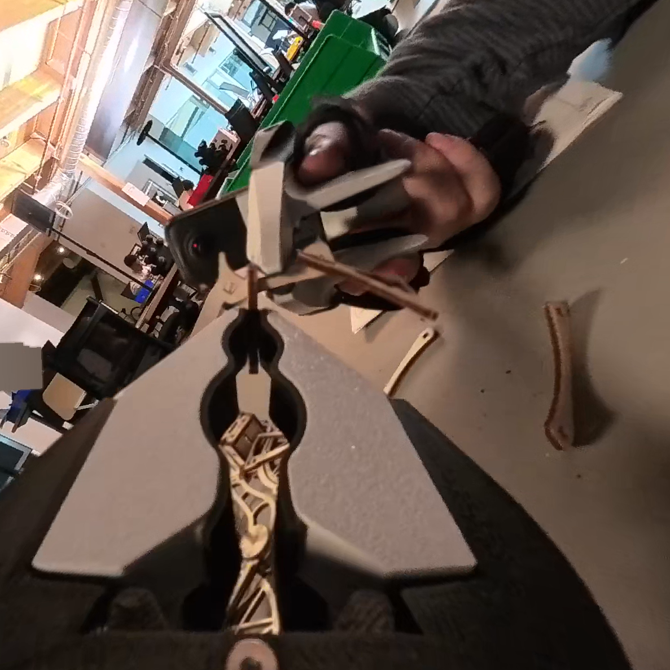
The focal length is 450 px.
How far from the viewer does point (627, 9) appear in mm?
263

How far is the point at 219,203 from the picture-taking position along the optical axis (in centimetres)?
27.1

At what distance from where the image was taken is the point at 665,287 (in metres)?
0.16

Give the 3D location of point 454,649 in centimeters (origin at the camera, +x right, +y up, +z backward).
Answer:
(1.3, -3.6, -5.4)

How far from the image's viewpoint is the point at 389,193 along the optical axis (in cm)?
21.3

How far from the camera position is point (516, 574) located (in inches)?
2.66

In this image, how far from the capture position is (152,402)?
8.9 cm

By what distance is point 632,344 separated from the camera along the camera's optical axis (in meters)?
0.15

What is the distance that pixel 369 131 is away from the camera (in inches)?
8.11

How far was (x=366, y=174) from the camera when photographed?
170 mm
